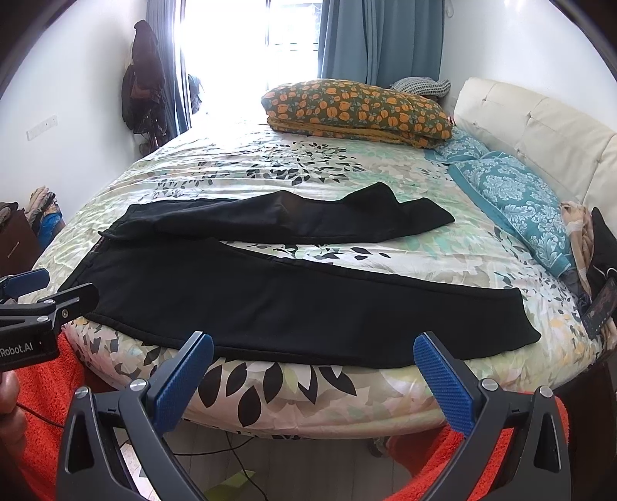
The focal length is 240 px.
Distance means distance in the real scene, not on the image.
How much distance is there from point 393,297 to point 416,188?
49.4cm

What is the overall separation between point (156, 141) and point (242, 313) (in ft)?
8.92

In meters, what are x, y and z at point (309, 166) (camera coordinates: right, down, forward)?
(-0.009, -0.338, 0.766)

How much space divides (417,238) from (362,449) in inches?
23.22

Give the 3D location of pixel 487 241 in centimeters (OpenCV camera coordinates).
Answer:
(44.9, -6.0, 48.5)

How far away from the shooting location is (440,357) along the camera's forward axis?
90 millimetres

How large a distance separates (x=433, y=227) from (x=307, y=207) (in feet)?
1.00

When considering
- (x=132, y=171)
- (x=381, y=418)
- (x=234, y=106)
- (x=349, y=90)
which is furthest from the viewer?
(x=234, y=106)

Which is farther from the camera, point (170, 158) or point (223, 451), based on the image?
point (170, 158)

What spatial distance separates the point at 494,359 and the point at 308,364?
279 millimetres

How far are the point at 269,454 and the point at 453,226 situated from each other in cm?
79.2

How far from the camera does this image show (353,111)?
36.16 inches

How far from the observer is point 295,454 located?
500 mm

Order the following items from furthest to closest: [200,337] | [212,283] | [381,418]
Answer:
[212,283]
[381,418]
[200,337]

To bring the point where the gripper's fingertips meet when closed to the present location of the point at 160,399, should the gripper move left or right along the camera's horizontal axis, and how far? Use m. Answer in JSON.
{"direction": "left", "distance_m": 0.055}

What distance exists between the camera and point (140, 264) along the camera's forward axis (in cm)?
35.5

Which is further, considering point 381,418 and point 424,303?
point 424,303

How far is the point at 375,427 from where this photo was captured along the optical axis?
0.23 m

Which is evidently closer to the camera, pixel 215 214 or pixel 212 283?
pixel 212 283

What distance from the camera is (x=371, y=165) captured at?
80.4 centimetres

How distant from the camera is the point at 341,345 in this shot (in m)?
0.28

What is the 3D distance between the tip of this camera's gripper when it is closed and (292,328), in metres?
0.18

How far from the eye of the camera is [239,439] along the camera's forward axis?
1.698 feet

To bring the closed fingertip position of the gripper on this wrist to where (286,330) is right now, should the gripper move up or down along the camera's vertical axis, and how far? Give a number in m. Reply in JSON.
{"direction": "down", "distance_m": 0.047}

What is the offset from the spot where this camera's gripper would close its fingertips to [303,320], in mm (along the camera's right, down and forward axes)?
(-12, 37, 179)

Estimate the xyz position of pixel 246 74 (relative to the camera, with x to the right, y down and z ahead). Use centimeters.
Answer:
(-82.1, -237.9, 217.8)

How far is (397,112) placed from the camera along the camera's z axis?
35.09 inches
